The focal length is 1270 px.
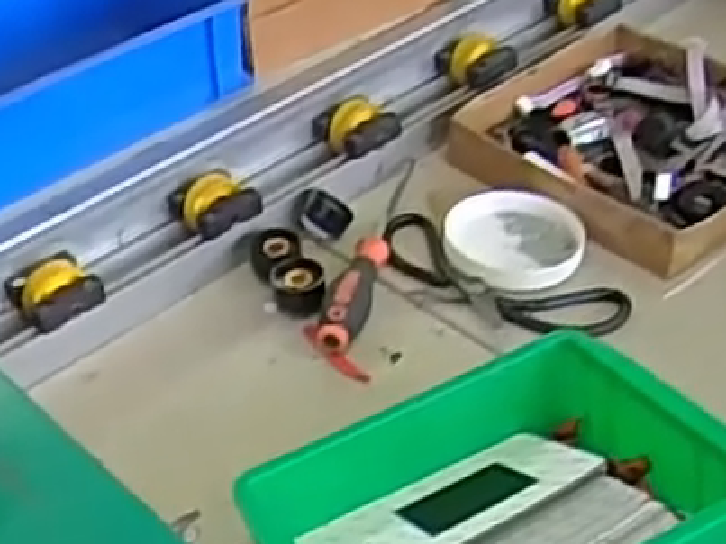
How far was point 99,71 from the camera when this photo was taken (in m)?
0.901

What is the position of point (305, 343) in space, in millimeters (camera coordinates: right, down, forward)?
(-40, 49, 875)

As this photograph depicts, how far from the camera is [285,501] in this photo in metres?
0.693

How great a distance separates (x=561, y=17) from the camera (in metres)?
1.147

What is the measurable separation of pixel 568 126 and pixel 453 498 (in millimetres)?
401

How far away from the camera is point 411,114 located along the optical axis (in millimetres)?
1046

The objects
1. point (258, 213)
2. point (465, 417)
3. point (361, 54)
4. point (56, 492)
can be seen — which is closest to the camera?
point (56, 492)

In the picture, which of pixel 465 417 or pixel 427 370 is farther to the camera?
pixel 427 370

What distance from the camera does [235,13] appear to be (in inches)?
37.64

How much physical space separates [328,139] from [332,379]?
230mm

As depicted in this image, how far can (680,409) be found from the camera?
0.714 m

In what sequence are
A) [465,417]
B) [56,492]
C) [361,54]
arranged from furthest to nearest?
1. [361,54]
2. [465,417]
3. [56,492]

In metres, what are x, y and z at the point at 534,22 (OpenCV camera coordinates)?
(0.153, -0.224, 1.146)

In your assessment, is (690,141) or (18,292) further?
(690,141)

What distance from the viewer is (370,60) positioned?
41.80 inches

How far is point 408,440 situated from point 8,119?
0.358 metres

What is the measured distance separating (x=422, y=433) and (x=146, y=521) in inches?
6.89

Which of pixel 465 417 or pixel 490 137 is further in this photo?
pixel 490 137

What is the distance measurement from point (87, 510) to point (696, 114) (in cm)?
58.8

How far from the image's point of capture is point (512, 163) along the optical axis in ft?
3.268

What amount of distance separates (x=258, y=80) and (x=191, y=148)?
90 millimetres

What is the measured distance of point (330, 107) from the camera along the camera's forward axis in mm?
1018

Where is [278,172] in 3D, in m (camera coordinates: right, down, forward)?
(-0.066, -0.077, 0.978)
